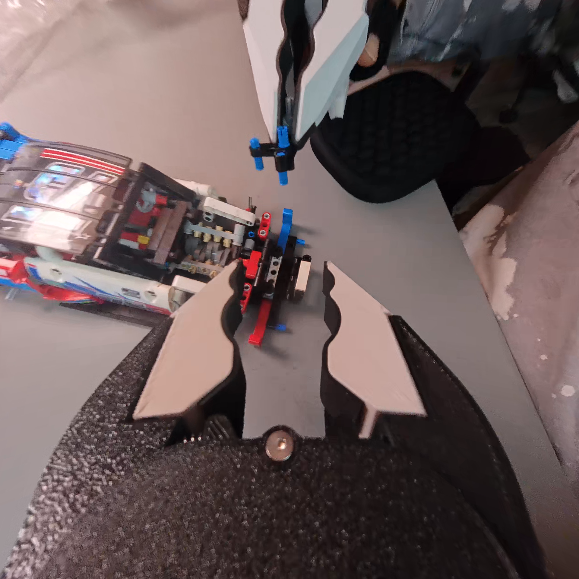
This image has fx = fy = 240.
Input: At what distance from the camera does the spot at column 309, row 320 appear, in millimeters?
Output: 208
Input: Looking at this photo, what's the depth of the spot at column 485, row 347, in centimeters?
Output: 21.1
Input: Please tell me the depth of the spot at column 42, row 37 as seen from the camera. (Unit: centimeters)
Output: 27.5
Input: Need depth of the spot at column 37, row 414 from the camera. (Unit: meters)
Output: 0.174
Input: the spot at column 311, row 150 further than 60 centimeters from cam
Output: No.
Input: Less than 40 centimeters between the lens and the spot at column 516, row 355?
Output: Yes.
